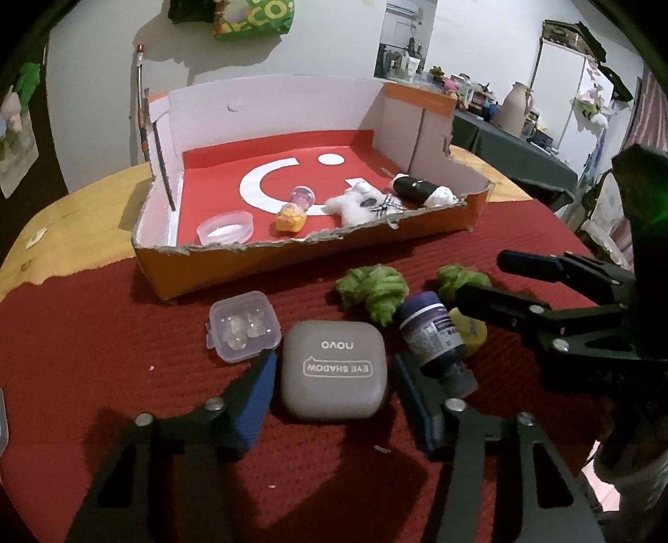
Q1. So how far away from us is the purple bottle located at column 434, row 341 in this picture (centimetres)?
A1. The camera is 11.4 cm from the purple bottle located at column 434, row 341.

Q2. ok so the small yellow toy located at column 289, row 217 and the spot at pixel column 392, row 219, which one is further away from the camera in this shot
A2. I think the small yellow toy located at column 289, row 217.

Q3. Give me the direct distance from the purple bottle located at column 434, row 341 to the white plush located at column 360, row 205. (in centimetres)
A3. The distance is about 12.9 cm.

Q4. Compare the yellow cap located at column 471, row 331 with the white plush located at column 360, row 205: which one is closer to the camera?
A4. It looks like the yellow cap is nearer.

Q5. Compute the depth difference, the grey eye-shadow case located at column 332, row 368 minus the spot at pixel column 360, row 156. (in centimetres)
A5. Close to -19.5 cm.

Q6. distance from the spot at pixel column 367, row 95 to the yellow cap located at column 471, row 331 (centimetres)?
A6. I get 30.9 cm.

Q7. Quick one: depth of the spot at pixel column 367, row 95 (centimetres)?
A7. Around 26.4 cm.

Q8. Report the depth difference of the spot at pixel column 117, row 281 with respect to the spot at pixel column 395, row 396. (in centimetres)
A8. By about 2.4 cm.

